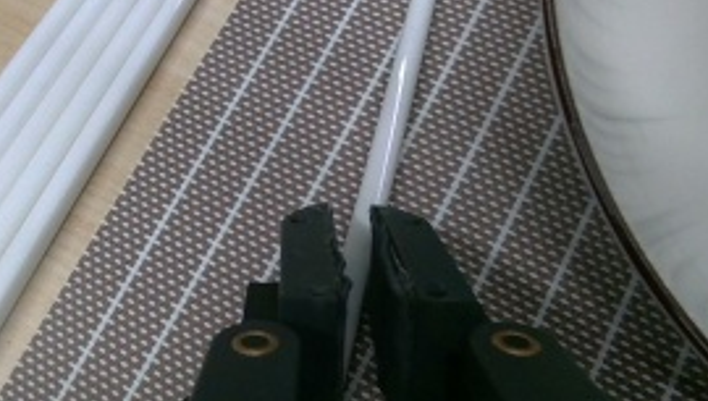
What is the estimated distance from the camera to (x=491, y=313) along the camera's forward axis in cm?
11.2

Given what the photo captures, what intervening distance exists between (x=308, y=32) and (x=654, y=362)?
0.317 feet

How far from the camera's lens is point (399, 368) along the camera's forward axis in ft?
0.251

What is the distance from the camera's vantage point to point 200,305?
114 millimetres

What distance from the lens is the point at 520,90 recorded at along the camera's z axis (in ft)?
0.408

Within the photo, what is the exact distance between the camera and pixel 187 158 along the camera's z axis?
0.400ft

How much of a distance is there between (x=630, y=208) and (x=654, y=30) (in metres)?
0.040

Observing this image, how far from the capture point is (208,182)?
0.395ft

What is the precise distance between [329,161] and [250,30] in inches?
1.46

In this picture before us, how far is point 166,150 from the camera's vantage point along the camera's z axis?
123 mm

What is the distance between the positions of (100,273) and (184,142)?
0.033 meters

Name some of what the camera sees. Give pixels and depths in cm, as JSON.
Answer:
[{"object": "single white chopstick", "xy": [410, 69], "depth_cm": 12.5}]

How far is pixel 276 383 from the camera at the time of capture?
0.200 feet

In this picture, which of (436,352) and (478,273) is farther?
(478,273)

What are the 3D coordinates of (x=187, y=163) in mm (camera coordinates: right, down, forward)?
(-36, -8, 122)

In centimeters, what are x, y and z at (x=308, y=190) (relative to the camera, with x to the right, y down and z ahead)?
(-1.0, -0.2, 11.9)

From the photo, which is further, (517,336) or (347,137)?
(347,137)
